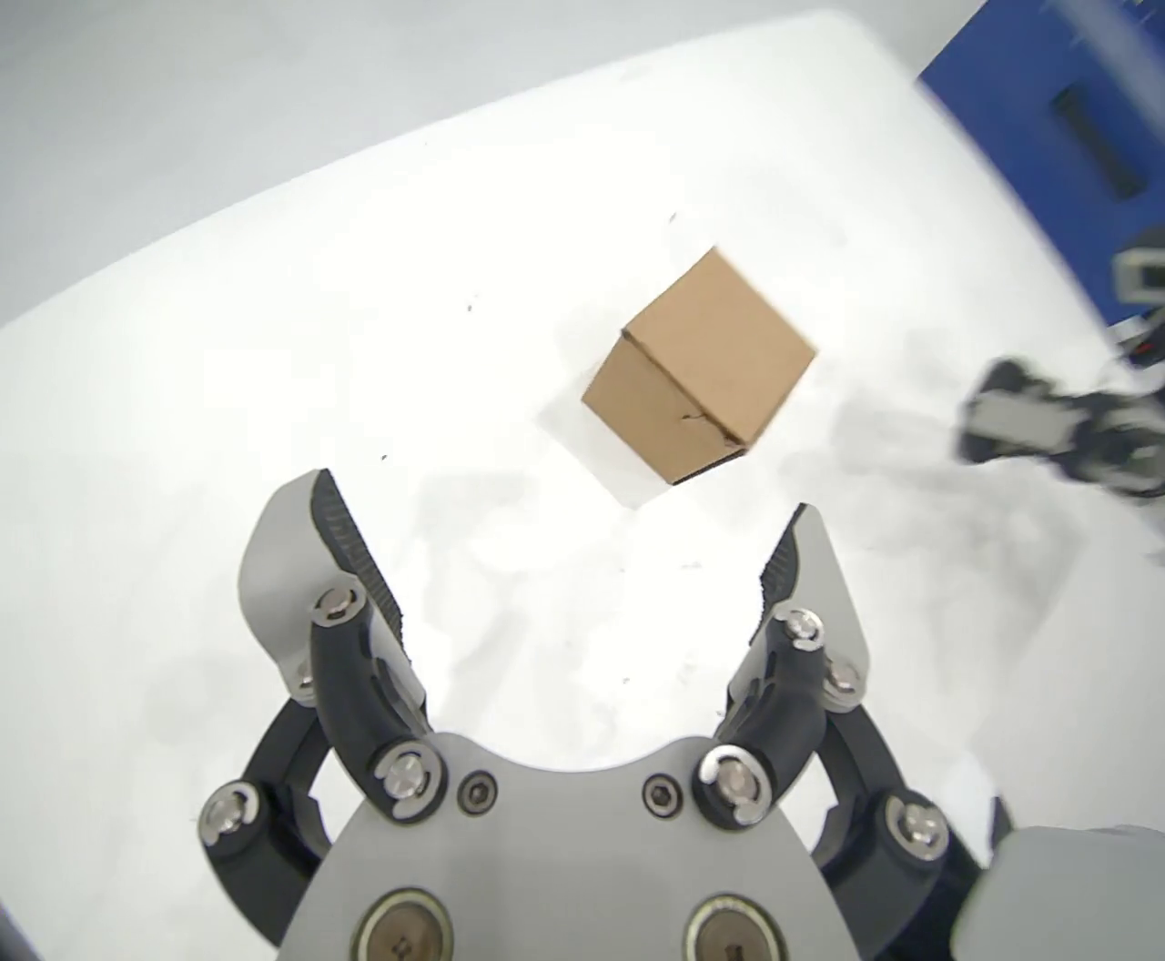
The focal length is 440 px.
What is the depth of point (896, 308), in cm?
36.7
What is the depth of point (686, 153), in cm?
34.9
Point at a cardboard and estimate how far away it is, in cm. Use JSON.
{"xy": [697, 375], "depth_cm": 21.2}
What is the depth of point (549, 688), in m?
0.244
